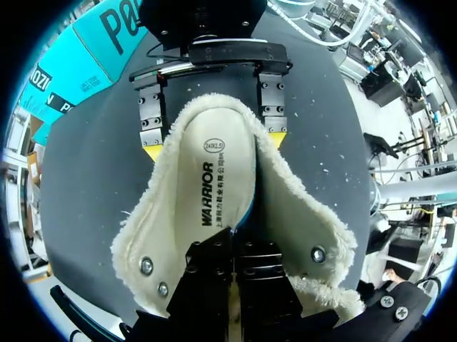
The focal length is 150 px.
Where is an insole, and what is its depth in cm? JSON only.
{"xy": [216, 167], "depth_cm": 9.7}
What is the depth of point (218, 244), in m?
0.083
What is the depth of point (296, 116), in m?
0.160
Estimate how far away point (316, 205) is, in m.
0.064
